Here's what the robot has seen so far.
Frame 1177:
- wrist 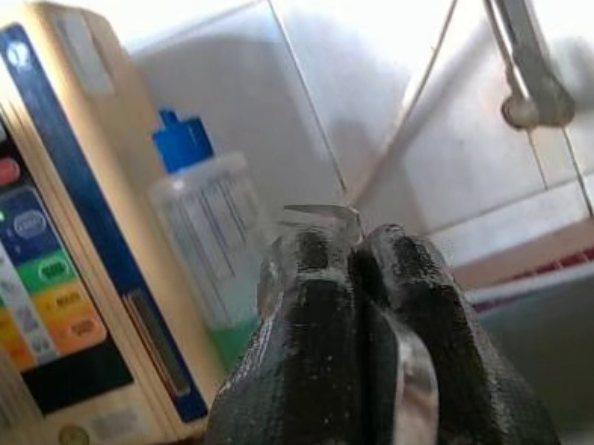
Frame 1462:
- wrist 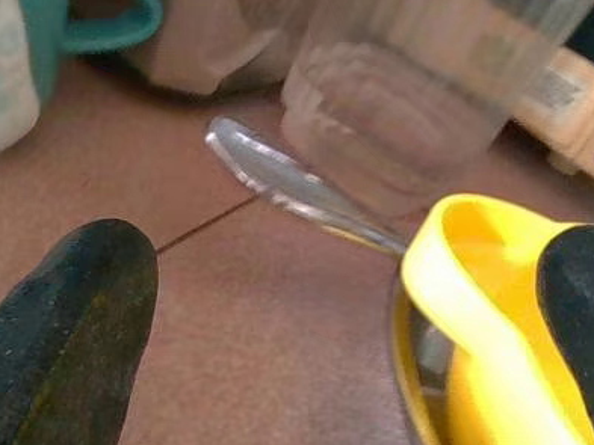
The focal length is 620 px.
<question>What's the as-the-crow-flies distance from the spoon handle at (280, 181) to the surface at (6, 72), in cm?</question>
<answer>11.0 cm</answer>
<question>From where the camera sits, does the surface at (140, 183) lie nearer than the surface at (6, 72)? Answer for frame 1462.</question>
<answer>no</answer>
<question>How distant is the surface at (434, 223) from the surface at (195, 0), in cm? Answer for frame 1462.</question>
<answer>11.8 cm</answer>
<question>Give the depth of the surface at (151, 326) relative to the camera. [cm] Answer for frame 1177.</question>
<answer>36.0 cm</answer>
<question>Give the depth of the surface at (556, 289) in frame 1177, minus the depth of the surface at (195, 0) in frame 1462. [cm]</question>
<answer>23.4 cm</answer>
